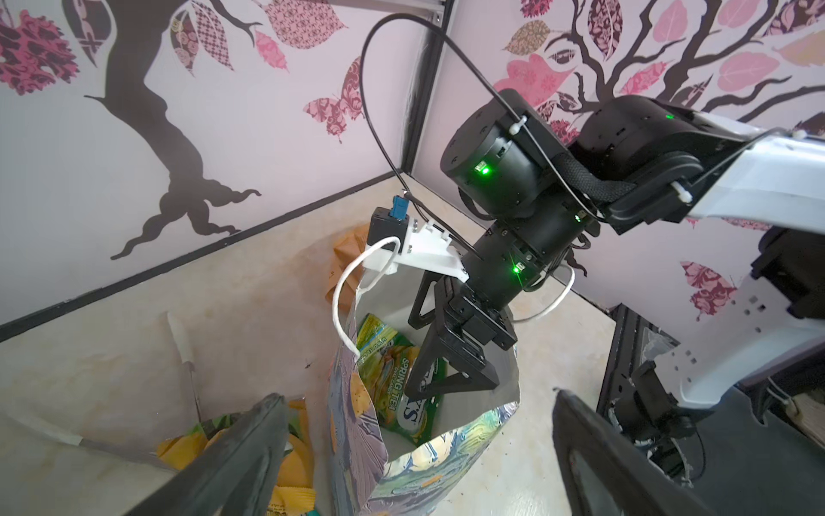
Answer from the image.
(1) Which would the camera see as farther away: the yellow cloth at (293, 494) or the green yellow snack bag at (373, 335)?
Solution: Probably the green yellow snack bag.
